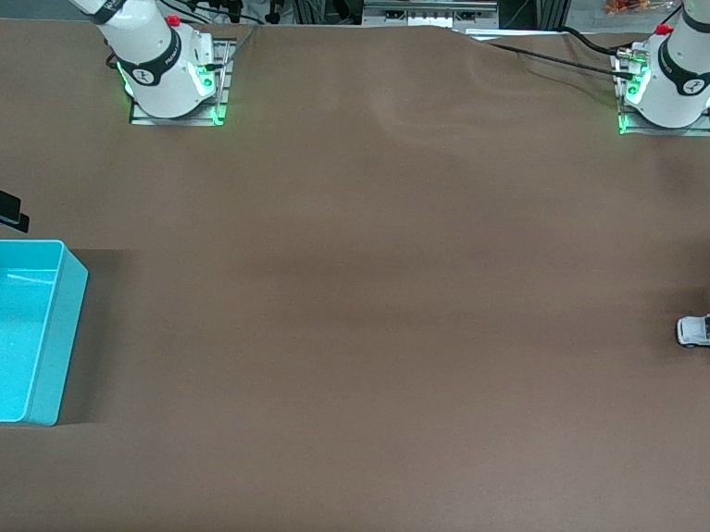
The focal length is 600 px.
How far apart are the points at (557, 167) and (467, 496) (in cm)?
66.8
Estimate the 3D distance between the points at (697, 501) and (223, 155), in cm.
109.5
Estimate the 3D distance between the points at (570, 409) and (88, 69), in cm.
122.0
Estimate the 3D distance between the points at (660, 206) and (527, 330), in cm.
37.5
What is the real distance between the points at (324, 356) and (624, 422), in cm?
54.2
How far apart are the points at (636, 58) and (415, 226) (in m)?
0.591
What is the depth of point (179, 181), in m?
1.206
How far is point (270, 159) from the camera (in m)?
1.221
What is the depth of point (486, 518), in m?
1.000
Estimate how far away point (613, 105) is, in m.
1.261
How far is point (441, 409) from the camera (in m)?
1.060
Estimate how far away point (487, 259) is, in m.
1.150
